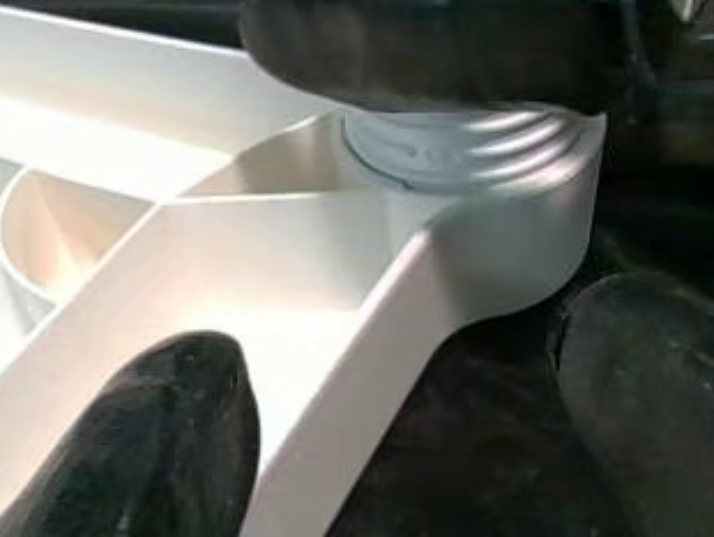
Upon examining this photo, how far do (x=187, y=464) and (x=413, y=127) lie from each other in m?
0.10

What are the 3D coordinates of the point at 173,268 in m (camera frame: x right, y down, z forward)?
(-0.035, 0.000, 0.178)

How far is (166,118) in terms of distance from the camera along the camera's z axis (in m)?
0.22

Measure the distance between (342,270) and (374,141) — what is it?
26 millimetres

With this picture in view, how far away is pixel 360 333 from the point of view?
0.493 ft

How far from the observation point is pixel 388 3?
12.6cm

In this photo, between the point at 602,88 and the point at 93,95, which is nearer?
the point at 602,88

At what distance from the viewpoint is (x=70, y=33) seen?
0.22m

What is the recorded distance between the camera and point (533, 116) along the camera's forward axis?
15.6cm

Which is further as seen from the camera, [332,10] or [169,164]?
[169,164]

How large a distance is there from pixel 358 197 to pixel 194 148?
2.59 inches

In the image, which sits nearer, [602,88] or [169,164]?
[602,88]

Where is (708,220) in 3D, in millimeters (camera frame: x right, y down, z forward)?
(75, -10, 199)

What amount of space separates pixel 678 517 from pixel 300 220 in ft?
0.36

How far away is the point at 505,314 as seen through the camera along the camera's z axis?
18.3 centimetres

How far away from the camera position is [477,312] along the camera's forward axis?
0.18 metres

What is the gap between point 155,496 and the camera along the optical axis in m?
0.07

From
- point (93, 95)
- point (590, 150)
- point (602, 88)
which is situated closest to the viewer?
point (602, 88)

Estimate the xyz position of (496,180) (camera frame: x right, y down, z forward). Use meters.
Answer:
(0.024, -0.015, 0.162)

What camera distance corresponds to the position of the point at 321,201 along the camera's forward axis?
0.17 m

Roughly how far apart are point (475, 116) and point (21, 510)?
0.11 meters

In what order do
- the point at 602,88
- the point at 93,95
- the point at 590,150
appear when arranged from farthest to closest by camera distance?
the point at 93,95 → the point at 590,150 → the point at 602,88

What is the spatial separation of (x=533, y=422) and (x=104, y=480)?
111mm
